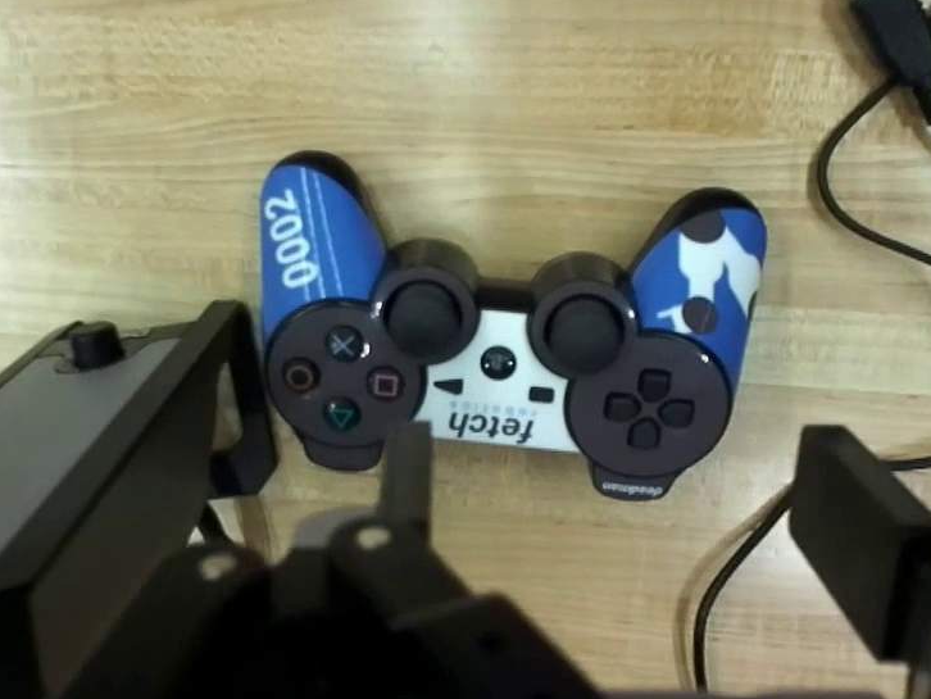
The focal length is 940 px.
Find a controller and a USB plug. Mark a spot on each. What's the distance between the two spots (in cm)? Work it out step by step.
Controller: pixel (577, 362), depth ≈ 25.9 cm
USB plug: pixel (885, 5), depth ≈ 26.7 cm
Offset in the image plane ≈ 13.5 cm
Depth offset = 26.7 - 25.9 = 0.8 cm
Straight-line distance = sqrt(offset in the image plane^2 + depth offset^2) = sqrt(13.5^2 + 0.8^2) = 13.5 cm
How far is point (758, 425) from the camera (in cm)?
31.7
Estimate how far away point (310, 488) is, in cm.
33.5
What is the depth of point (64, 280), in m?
0.319
